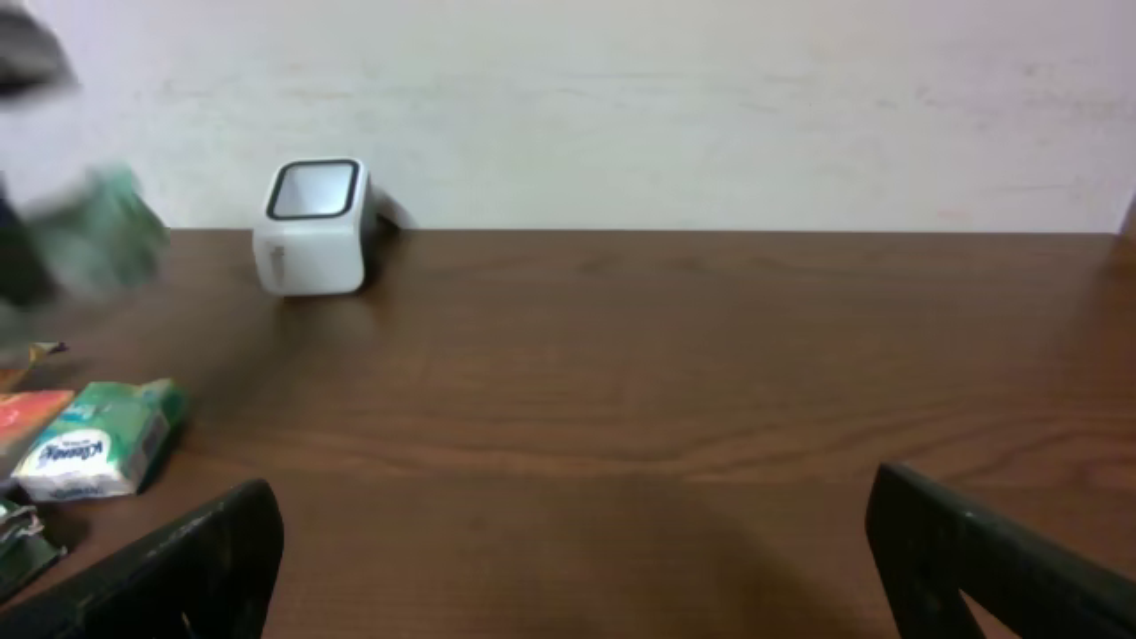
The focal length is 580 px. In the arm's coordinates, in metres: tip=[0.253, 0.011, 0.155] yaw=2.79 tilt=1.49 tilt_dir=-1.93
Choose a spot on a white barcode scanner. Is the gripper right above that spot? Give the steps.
White barcode scanner: pixel (313, 233)
Going straight down, the gripper lands: below the picture
Error right in the picture ≈ -0.205 m
Error up in the picture ≈ 0.374 m
Picture right, in the arm's axes = (cos(yaw), sin(yaw)) = (cos(2.79), sin(2.79)) = (-0.939, 0.344)
Picture up, in the arm's axes = (-sin(yaw), cos(yaw)) = (-0.344, -0.939)
Move = error right × picture right + error up × picture up = -0.205 × (-0.939, 0.344) + 0.374 × (-0.344, -0.939) = (0.064, -0.422) m
New position = tip + move = (0.253, 0.011) + (0.064, -0.422) = (0.317, -0.411) m
Length of the move = √(0.064² + (-0.422)²) = 0.427 m
Lined up (within 0.02 m)? 0.427 ≥ 0.02, so no
